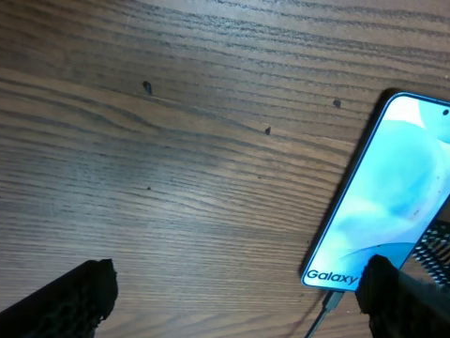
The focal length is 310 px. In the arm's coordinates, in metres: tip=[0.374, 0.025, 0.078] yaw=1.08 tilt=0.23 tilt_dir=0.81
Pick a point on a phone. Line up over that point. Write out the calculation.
Phone: at (427, 136)
Where the gripper would land: (190, 154)
Gap right in the image ≈ 0.148 m
Gap up in the image ≈ 0.002 m
Image right, in the arm's axes = (cos(yaw), sin(yaw)) = (cos(1.08), sin(1.08)) = (0.471, 0.882)
Image up, in the arm's axes = (-sin(yaw), cos(yaw)) = (-0.882, 0.471)
Move = gap right × image right + gap up × image up = 0.148 × (0.471, 0.882) + 0.002 × (-0.882, 0.471) = (0.068, 0.131) m
Target = tip + move = (0.374, 0.025) + (0.068, 0.131) = (0.442, 0.156) m
Distance to move = √(0.068² + 0.131²) = 0.148 m
Already lined up (within 0.02 m)? 0.148 ≥ 0.02, so no
